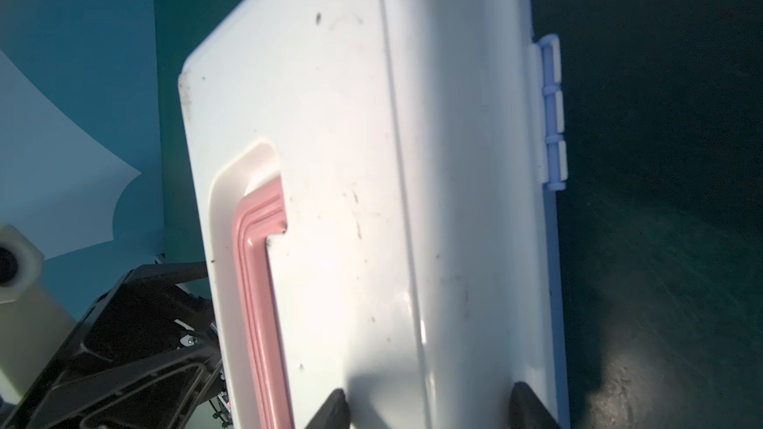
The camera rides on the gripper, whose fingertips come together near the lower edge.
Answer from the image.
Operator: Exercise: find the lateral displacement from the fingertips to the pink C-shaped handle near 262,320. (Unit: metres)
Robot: left: 0.066 m
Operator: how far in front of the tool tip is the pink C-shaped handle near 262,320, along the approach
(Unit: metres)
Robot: around 0.035 m
